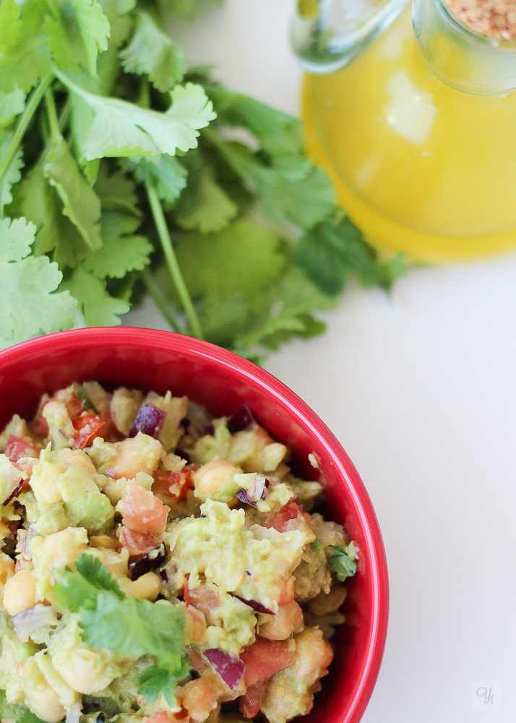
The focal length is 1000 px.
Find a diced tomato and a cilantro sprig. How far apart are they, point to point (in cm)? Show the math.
Diced tomato: pixel (264, 659), depth ≈ 22.0 cm
Cilantro sprig: pixel (125, 624), depth ≈ 20.2 cm
Offset in the image plane ≈ 3.1 cm
Depth offset = 22.0 − 20.2 = 1.8 cm
Straight-line distance = √(offset in the image plane² + depth offset²) = √(3.1² + 1.8²) = 3.6 cm
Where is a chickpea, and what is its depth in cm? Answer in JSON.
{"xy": [84, 671], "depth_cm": 20.6}
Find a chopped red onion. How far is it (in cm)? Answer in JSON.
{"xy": [32, 620], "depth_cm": 21.4}
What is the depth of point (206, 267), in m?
0.295
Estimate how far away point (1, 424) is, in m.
0.252
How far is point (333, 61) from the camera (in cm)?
28.4
